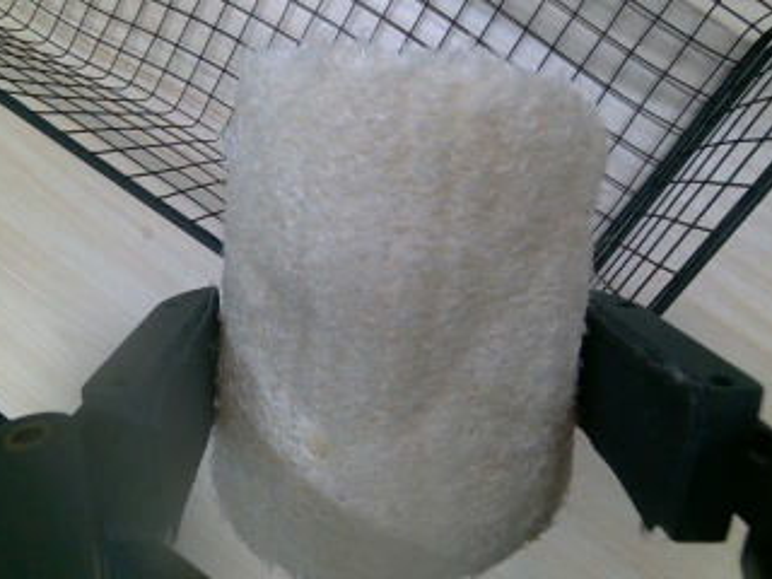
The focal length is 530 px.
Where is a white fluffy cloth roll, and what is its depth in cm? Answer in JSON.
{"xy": [418, 158], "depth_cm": 6.1}
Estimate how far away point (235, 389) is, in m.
0.08
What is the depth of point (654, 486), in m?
0.07
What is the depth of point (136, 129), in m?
0.25
